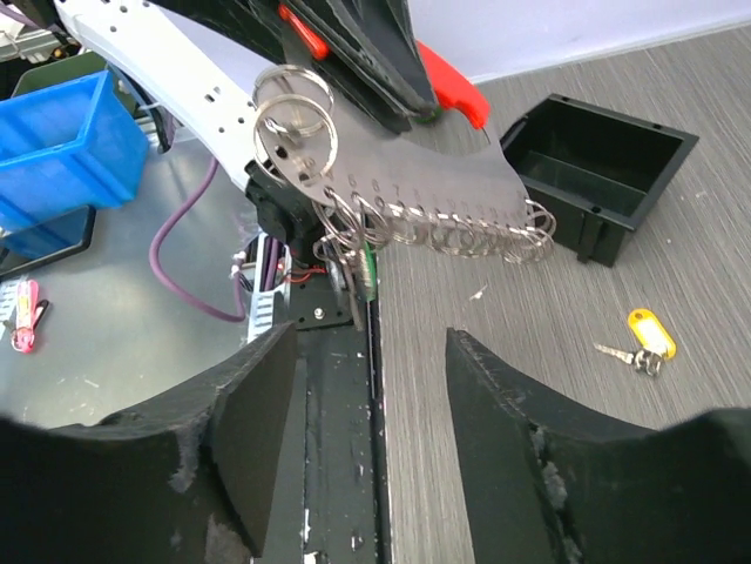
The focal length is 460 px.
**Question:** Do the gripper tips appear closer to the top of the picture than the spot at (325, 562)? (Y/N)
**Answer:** Y

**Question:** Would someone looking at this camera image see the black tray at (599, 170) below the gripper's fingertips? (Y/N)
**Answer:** N

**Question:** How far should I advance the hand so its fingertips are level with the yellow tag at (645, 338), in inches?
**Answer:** roughly 5.2in

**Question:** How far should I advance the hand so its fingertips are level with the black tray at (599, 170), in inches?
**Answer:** roughly 12.6in

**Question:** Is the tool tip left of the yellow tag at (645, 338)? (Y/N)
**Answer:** Y

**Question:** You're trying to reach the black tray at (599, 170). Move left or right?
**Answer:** right

